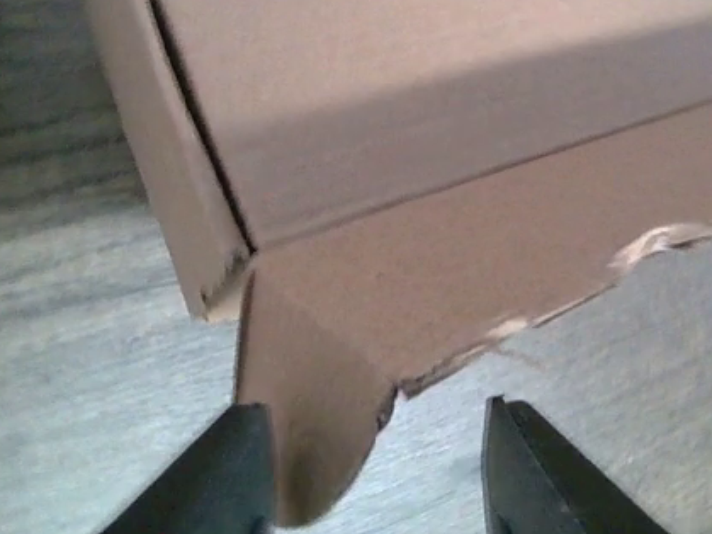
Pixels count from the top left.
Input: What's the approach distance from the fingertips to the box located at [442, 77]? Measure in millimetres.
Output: 72 millimetres.
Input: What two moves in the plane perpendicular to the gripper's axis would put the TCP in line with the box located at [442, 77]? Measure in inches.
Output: Right: 0.6 inches and up: 1.3 inches.
